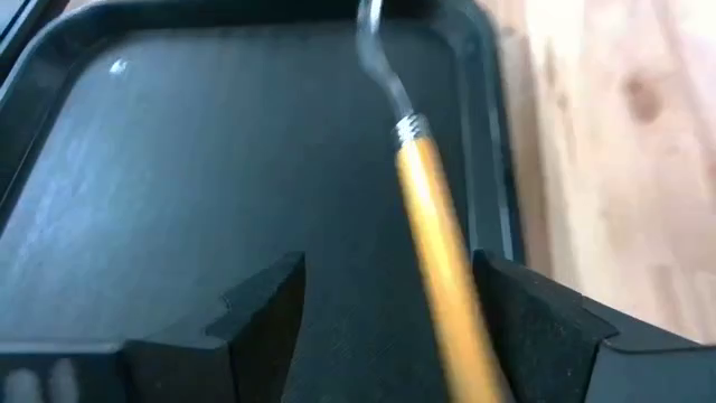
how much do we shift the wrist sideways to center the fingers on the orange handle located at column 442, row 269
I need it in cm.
Right by 1.1 cm.
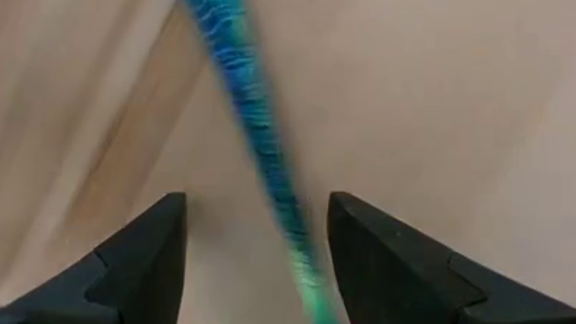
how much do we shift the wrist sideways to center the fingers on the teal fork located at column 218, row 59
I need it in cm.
Left by 1.1 cm.
